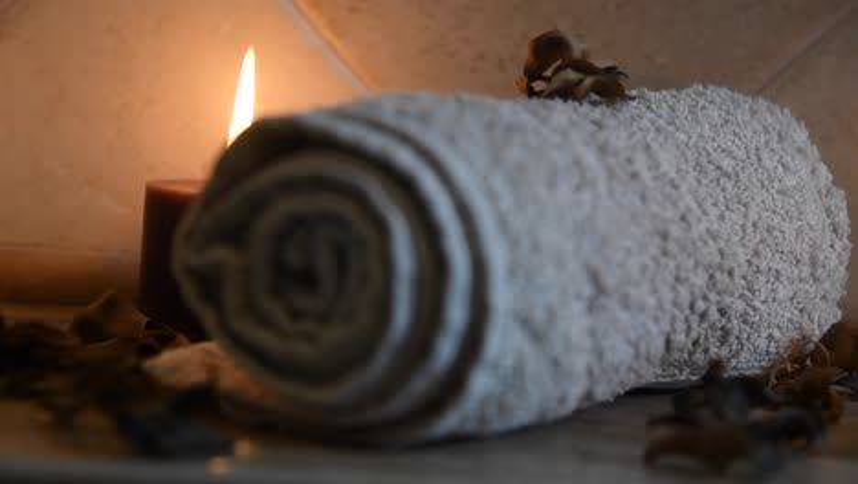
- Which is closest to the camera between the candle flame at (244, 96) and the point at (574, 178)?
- The point at (574, 178).
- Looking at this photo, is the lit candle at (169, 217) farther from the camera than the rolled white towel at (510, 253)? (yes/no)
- Yes.
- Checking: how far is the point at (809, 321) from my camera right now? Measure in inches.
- About 28.6in.
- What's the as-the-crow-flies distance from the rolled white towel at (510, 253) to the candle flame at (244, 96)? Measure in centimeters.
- About 22.5cm.
